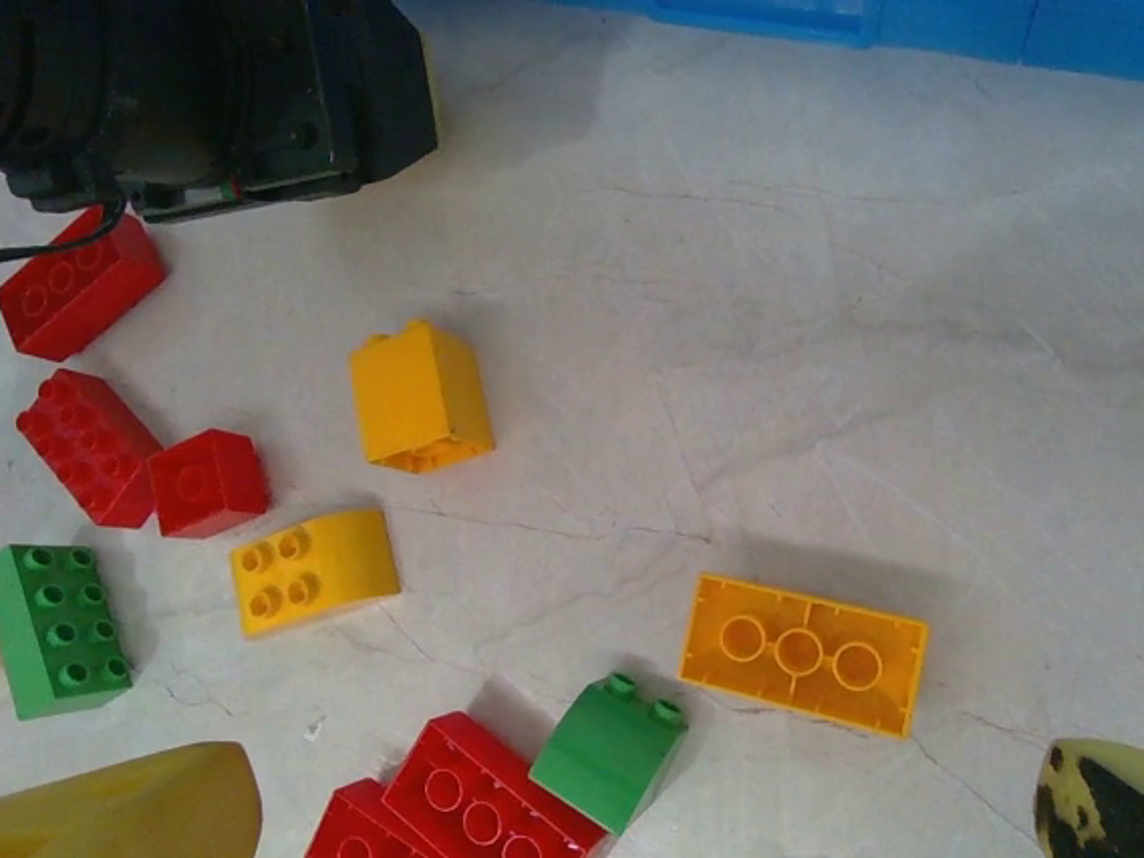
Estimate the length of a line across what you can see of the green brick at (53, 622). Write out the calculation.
Physical size ≈ 6.5 cm
Endpoints: (32, 546), (77, 709)
Apparent size = √((77 − 32)² + (709 − 546)²) = 169 px
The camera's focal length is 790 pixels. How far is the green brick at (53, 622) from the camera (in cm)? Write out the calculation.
Depth = focal length × physical size ÷ apparent size = 790 × 6.5 ÷ 169 = 30.4 cm
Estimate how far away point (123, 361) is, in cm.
33.1
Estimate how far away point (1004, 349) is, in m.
0.232
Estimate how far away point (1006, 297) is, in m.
0.233
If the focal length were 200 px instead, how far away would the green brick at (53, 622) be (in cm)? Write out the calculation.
Depth = focal length × physical size ÷ apparent size = 200 × 6.5 ÷ 169 = 7.7 cm
